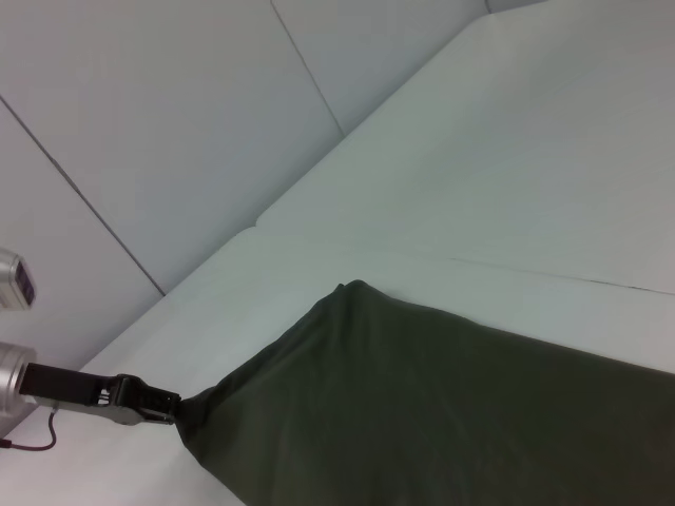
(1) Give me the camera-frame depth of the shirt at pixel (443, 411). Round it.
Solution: 18 in.
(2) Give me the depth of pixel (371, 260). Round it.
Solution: 27 in.
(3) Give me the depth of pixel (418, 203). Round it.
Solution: 29 in.
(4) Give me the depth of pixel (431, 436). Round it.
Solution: 18 in.
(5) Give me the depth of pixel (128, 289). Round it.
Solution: 35 in.
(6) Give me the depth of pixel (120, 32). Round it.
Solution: 32 in.
